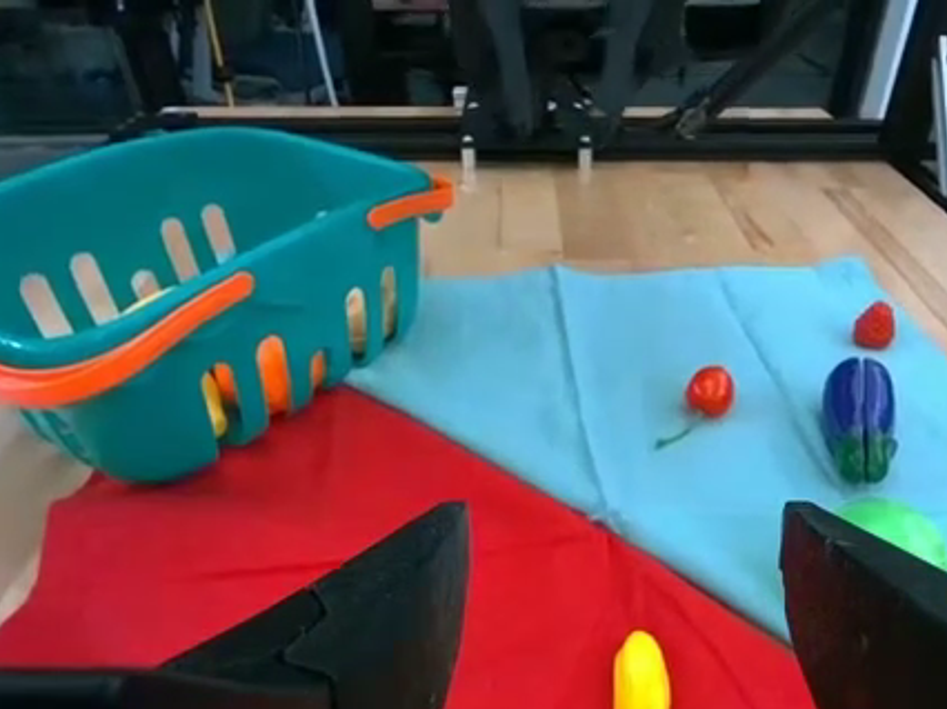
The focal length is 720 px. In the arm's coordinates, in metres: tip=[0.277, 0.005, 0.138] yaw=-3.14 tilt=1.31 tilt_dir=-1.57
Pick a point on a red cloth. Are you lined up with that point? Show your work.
Red cloth: at (170, 558)
Where the gripper would land, going straight down: below the picture
Offset right in the picture ≈ -0.161 m
Offset up in the picture ≈ 0.114 m
Picture right, in the arm's axes = (cos(yaw), sin(yaw)) = (cos(-3.14), sin(-3.14)) = (-1.000, -0.002)
Picture up, in the arm's axes = (-sin(yaw), cos(yaw)) = (0.002, -1.000)
Move = offset right · picture right + offset up · picture up = -0.161 · (-1.000, -0.002) + 0.114 · (0.002, -1.000) = (0.161, -0.114) m
New position = tip + move = (0.277, 0.005) + (0.161, -0.114) = (0.438, -0.109) m
Length of the move = √(0.161² + (-0.114)²) = 0.197 m
Lined up (within 0.02 m)? 0.197 ≥ 0.02, so no
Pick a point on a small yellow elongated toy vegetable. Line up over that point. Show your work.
Small yellow elongated toy vegetable: at (639, 667)
Where the gripper would land, going straight down: below the picture
Offset right in the picture ≈ 0.017 m
Offset up in the picture ≈ 0.064 m
Picture right, in the arm's axes = (cos(yaw), sin(yaw)) = (cos(-3.14), sin(-3.14)) = (-1.000, -0.002)
Picture up, in the arm's axes = (-sin(yaw), cos(yaw)) = (0.002, -1.000)
Move = offset right · picture right + offset up · picture up = 0.017 · (-1.000, -0.002) + 0.064 · (0.002, -1.000) = (-0.017, -0.064) m
New position = tip + move = (0.277, 0.005) + (-0.017, -0.064) = (0.260, -0.059) m
Length of the move = √((-0.017)² + (-0.064)²) = 0.066 m
Lined up before the move (within 0.02 m)? 0.066 ≥ 0.02, so no
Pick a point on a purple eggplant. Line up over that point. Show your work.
Purple eggplant: at (856, 403)
Where the gripper would land, going straight down: below the picture
Offset right in the picture ≈ 0.129 m
Offset up in the picture ≈ 0.198 m
Picture right, in the arm's axes = (cos(yaw), sin(yaw)) = (cos(-3.14), sin(-3.14)) = (-1.000, -0.002)
Picture up, in the arm's axes = (-sin(yaw), cos(yaw)) = (0.002, -1.000)
Move = offset right · picture right + offset up · picture up = 0.129 · (-1.000, -0.002) + 0.198 · (0.002, -1.000) = (-0.129, -0.198) m
New position = tip + move = (0.277, 0.005) + (-0.129, -0.198) = (0.148, -0.193) m
Length of the move = √((-0.129)² + (-0.198)²) = 0.236 m
Lined up before the move (within 0.02 m)? 0.236 ≥ 0.02, so no
